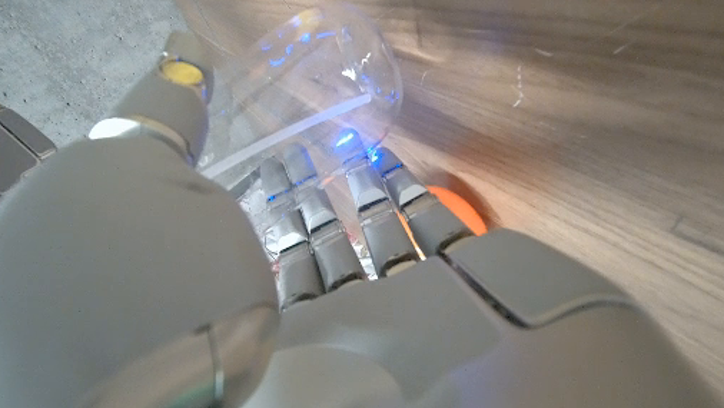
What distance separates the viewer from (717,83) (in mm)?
95

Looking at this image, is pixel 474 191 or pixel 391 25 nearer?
pixel 391 25

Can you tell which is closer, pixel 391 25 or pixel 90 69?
pixel 391 25

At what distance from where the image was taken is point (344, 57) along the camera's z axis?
0.447 ft

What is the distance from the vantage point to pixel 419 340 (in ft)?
0.21

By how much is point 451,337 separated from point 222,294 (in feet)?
0.14

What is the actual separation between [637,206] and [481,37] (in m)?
0.09

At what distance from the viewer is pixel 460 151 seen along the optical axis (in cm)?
20.3

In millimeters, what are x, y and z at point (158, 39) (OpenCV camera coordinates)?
(-478, -353, 720)

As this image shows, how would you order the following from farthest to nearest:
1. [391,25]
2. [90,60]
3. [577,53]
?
[90,60] > [391,25] > [577,53]

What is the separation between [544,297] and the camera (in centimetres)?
6.7

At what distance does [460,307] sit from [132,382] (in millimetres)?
58

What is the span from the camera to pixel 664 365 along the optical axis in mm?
60

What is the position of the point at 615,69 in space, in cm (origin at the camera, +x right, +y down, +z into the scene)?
(8.2, -4.0, 11.1)

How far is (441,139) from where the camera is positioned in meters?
0.21

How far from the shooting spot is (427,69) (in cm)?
18.1

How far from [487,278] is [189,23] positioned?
32.37 inches
